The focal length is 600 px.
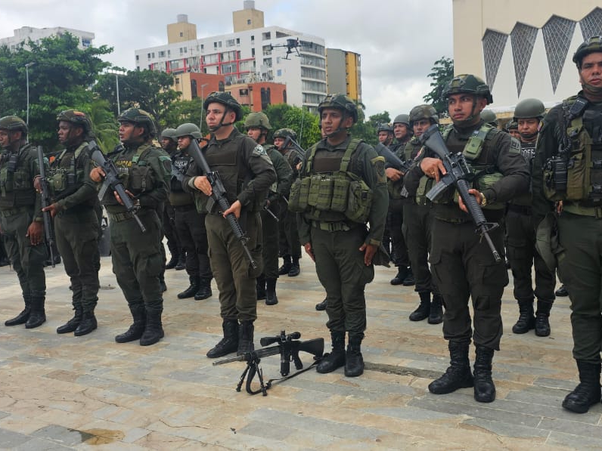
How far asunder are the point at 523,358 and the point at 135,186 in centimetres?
376

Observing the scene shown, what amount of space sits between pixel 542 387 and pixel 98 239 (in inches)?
177

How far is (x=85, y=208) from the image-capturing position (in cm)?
612

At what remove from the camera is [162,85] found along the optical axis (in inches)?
2198

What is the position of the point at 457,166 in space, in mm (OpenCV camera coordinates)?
(1017, -382, 3842)

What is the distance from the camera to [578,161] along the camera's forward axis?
11.3 feet

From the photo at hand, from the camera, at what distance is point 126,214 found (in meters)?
5.64

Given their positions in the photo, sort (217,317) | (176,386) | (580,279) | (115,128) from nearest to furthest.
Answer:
(580,279) < (176,386) < (217,317) < (115,128)

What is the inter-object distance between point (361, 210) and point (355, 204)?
70 millimetres

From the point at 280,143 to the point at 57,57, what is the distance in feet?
103

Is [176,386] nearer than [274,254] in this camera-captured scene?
Yes

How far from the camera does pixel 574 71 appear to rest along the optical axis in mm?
56261

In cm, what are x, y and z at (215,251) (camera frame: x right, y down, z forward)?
(-73, 22, 517)

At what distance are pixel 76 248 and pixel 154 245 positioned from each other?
92 centimetres

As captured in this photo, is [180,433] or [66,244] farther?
[66,244]

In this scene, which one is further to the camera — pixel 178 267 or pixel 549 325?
pixel 178 267

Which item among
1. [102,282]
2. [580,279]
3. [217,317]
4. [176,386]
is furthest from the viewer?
[102,282]

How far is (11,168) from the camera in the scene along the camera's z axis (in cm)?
641

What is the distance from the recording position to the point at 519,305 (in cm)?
559

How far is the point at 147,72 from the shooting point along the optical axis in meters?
54.3

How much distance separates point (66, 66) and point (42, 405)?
35.4 metres

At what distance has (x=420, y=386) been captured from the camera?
4.19m

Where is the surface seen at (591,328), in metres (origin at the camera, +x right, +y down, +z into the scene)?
(1.77, 0.63, 3.59)
